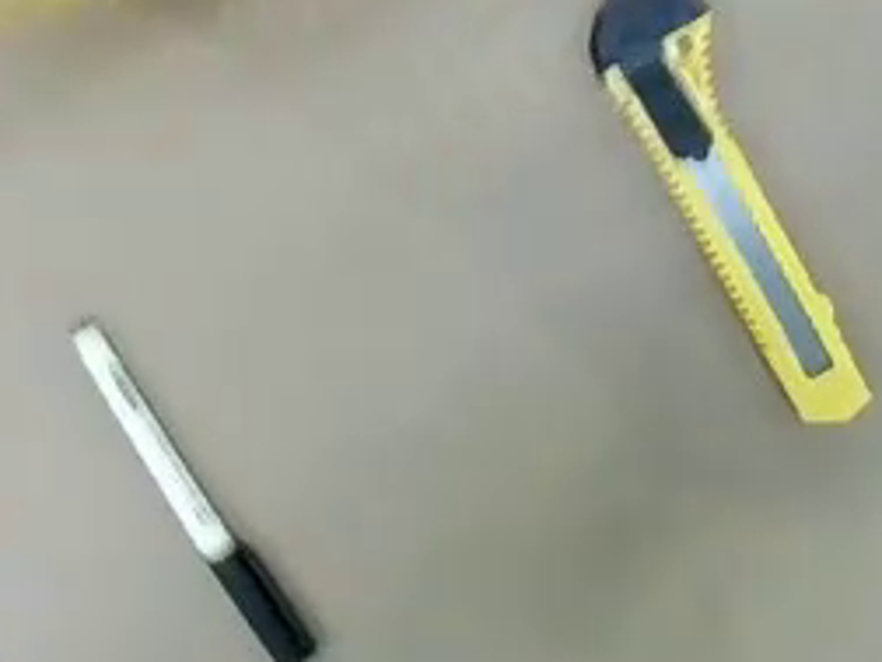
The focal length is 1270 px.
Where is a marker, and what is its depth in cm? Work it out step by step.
Location: (239, 569)
Endpoints: (73, 331), (303, 661)
Size in the image = sqrt((303 - 73)^2 + (661 - 331)^2) = 402 px
Physical size ≈ 13.6 cm
Distance from the camera = focal length * physical size / size in the image = 1270 * 13.6 / 402 = 43.0 cm
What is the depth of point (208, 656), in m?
0.430
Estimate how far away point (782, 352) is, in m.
0.379
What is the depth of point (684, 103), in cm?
35.6
